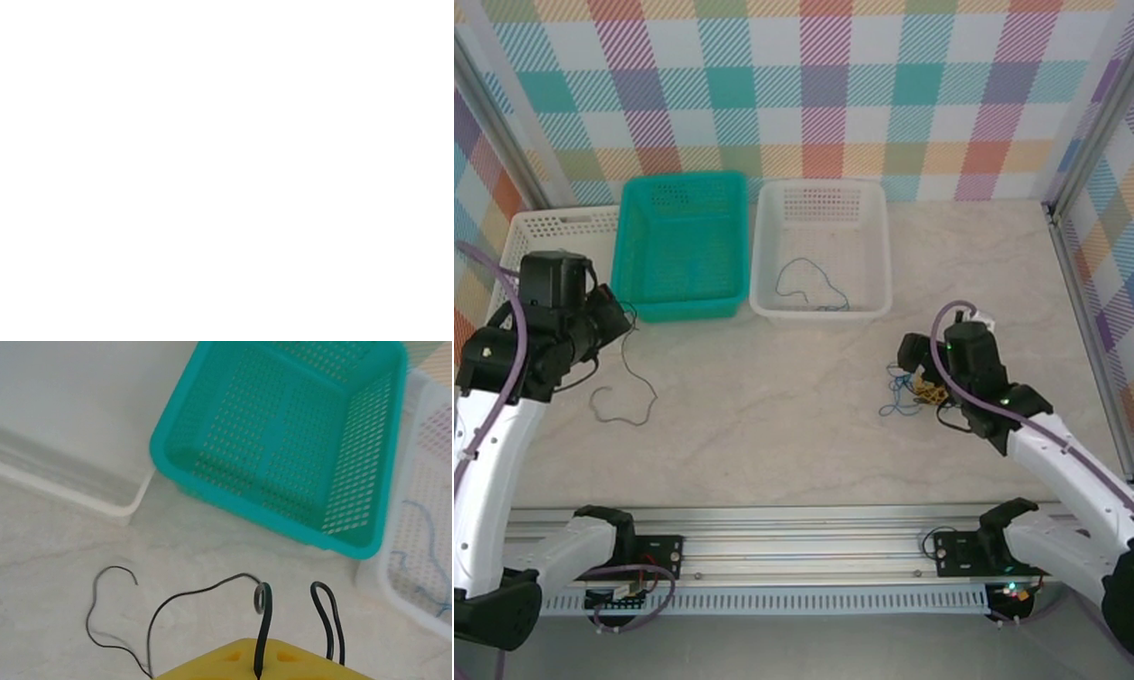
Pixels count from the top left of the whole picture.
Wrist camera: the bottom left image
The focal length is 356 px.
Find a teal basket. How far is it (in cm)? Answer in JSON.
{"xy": [270, 518], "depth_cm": 34.5}
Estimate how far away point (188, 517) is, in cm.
42.5
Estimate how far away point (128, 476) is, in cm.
41.0
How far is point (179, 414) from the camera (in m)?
0.347
